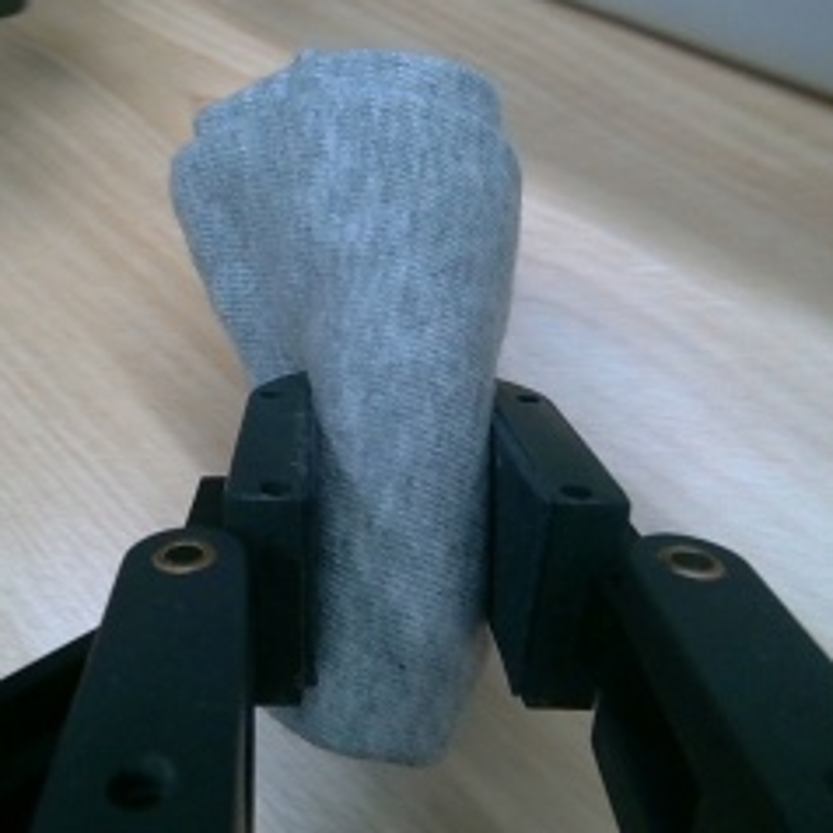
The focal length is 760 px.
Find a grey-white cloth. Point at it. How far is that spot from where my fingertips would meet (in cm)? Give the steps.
Where the fingertips would meet: pixel (391, 457), depth ≈ 11.2 cm
Grey-white cloth: pixel (344, 169), depth ≈ 8.7 cm
Ahead = object depth − fingertip depth = 8.7 − 11.2 = -2.5 cm
Right of the fingertips ≈ -0.7 cm
Down from the fingertips ≈ -3.4 cm
Distance = √(ahead² + right² + down²) = √((-2.5)² + (-0.7)² + (-3.4)²) = 4.3 cm
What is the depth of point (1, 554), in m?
0.147
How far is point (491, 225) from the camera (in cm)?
8.8
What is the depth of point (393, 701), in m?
0.082
